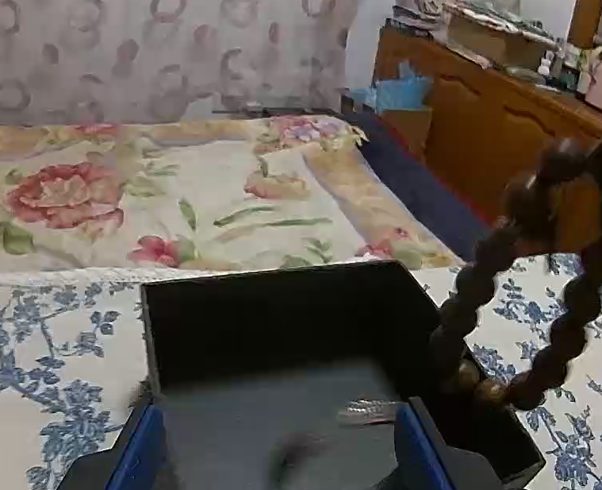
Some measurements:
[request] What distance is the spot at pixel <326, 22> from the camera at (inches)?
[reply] About 77.2 inches
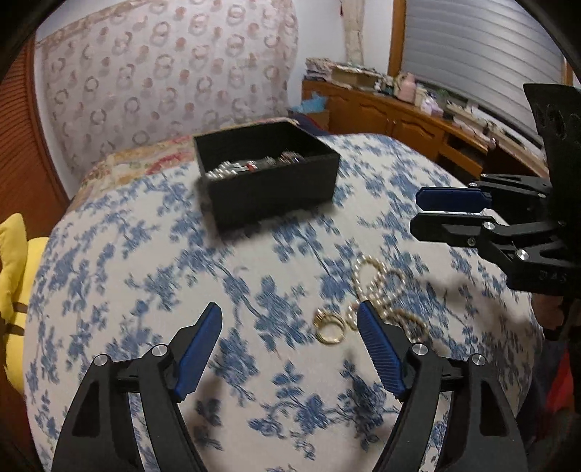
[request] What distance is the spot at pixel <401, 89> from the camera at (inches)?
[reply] About 47.3 inches
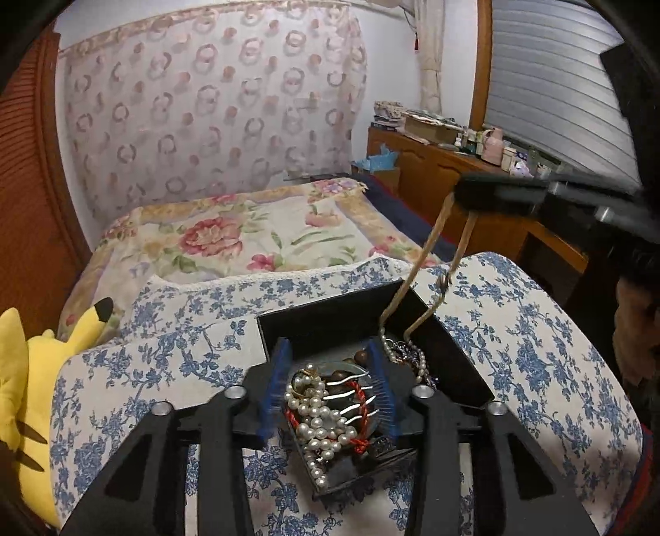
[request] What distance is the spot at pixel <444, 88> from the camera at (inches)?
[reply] About 57.0 inches
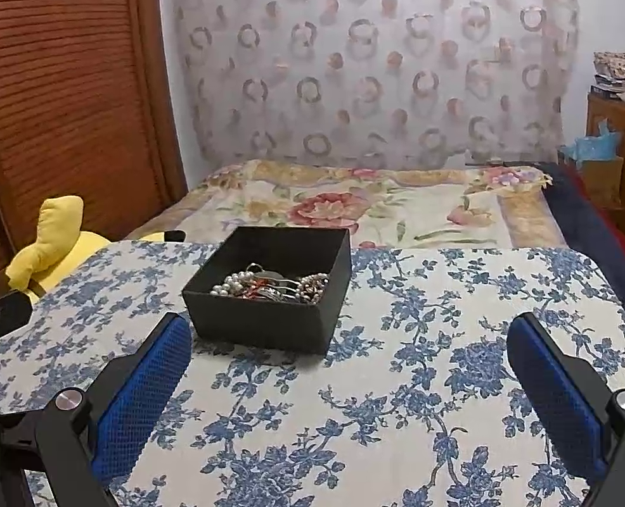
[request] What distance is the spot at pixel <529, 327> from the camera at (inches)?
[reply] About 3.7 inches
